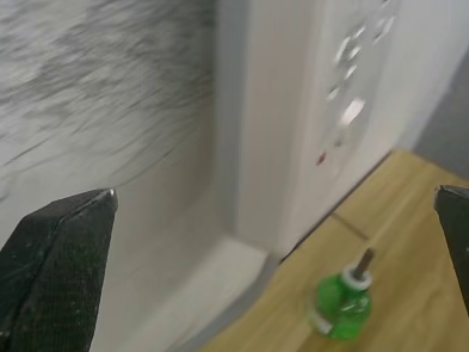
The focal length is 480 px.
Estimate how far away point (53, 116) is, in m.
0.11
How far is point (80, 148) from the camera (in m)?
0.12
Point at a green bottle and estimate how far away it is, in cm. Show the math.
Position in the image: (340, 306)
Endpoints: (315, 292), (370, 294)
Size in pixels = √((370 - 315)² + (294 - 292)²) = 55 px
Real size ≈ 3.9 cm
Distance from the camera = focal length · real size / size in pixels = 480 · 3.9 / 55 = 34.0 cm
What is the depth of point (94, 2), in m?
0.10
